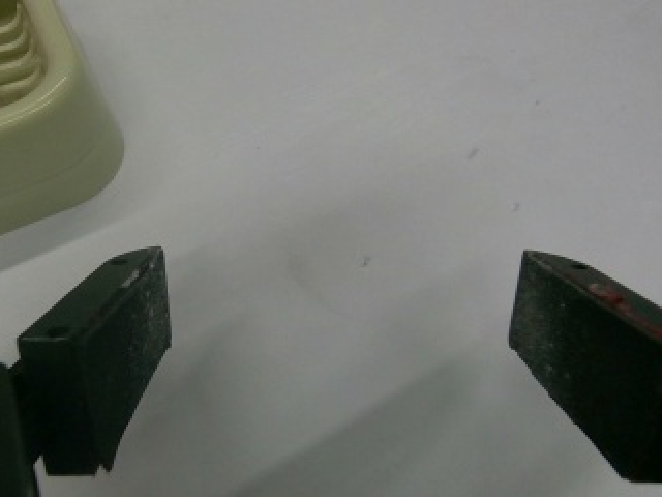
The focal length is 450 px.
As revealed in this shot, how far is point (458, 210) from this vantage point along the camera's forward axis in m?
0.14

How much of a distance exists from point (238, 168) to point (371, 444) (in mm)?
85

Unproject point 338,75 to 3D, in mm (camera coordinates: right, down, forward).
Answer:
(2, -61, 159)

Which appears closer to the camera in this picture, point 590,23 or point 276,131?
point 276,131

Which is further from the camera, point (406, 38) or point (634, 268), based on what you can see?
point (406, 38)

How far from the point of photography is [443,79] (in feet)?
0.54

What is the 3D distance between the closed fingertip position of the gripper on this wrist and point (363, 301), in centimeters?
1.3

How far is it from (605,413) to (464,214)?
0.240 feet

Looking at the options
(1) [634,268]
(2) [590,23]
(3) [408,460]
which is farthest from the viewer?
(2) [590,23]

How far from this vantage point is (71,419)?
2.37 inches

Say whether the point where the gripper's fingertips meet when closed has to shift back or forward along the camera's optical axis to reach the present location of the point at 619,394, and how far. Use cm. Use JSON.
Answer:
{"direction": "back", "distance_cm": 4.2}

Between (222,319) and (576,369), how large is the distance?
78 millimetres

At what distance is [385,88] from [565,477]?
0.12 metres

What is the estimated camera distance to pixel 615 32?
18.5 cm

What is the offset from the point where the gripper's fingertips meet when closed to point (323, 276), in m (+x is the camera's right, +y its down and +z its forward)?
(-0.003, 0.000, 0.010)

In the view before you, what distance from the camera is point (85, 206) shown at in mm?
125

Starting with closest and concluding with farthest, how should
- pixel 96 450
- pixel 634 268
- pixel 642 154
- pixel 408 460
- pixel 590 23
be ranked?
pixel 96 450 → pixel 408 460 → pixel 634 268 → pixel 642 154 → pixel 590 23

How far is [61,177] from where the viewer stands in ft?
0.38

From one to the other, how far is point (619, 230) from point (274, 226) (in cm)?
10.4

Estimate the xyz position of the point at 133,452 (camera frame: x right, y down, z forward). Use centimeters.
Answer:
(-4.5, 4.6, 9.9)

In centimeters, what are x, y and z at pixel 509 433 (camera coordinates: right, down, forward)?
(4.3, 4.4, 11.0)

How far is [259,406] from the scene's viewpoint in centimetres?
10.6

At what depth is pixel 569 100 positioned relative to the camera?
165mm

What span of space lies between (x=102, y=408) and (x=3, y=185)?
76 millimetres

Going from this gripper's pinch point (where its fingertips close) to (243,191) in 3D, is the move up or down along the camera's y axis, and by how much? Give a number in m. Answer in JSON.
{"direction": "up", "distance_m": 0.025}

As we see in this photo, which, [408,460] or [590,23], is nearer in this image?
[408,460]

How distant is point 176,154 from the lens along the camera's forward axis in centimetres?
13.7
